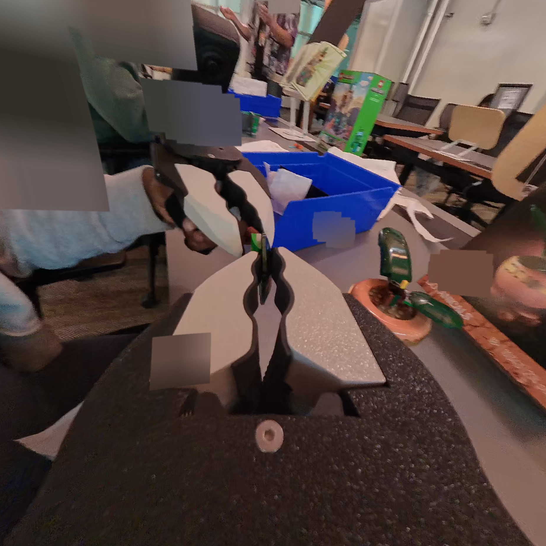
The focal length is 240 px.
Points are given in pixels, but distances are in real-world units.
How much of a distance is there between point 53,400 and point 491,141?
2.358 meters

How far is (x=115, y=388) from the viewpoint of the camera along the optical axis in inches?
2.40

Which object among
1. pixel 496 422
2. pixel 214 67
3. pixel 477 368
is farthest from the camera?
pixel 477 368

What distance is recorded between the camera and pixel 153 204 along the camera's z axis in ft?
0.829

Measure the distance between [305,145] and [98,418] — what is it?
1.143 metres

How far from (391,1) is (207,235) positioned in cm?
701.0

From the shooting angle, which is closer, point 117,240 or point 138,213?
point 138,213

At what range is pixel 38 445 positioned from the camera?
217mm

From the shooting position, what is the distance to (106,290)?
1.153 m

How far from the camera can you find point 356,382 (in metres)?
0.064

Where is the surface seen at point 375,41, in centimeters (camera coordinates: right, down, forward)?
(210.3, -473.1, 483.9)

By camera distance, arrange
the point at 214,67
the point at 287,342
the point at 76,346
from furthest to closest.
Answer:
the point at 76,346, the point at 214,67, the point at 287,342

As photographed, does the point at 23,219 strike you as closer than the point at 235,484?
No

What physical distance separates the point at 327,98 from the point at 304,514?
481.2 cm

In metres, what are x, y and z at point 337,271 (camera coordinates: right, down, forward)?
(0.107, -0.002, 0.388)

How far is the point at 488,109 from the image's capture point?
148.8 centimetres

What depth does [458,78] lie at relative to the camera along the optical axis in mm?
4127

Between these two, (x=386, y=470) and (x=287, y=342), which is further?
(x=287, y=342)

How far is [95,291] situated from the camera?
3.721 feet

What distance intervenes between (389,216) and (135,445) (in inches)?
26.11

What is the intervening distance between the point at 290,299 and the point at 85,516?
7.2 centimetres

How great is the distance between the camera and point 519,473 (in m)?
0.206

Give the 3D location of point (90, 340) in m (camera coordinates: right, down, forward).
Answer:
(-0.292, 0.107, 0.376)
